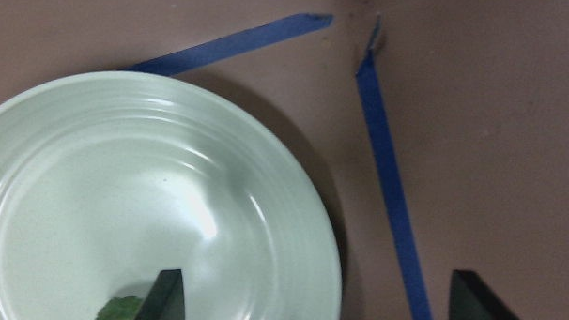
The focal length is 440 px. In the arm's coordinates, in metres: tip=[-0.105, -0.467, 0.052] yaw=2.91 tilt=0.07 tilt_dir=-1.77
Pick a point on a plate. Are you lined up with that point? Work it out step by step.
Plate: at (111, 177)
Spot straight below the gripper: (298, 258)
Offset right in the image: about -0.090 m
Offset up in the image: about 0.039 m
Image right, in the arm's axes = (cos(yaw), sin(yaw)) = (cos(2.91), sin(2.91)) = (-0.973, 0.230)
Image up, in the arm's axes = (-sin(yaw), cos(yaw)) = (-0.230, -0.973)
Move = offset right * image right + offset up * image up = -0.090 * (-0.973, 0.230) + 0.039 * (-0.230, -0.973) = (0.079, -0.059) m
Goal = tip + move = (-0.105, -0.467) + (0.079, -0.059) = (-0.026, -0.526) m
Distance to move = sqrt(0.079^2 + (-0.059)^2) = 0.099 m
Lined up (within 0.02 m)? 0.099 >= 0.02, so no
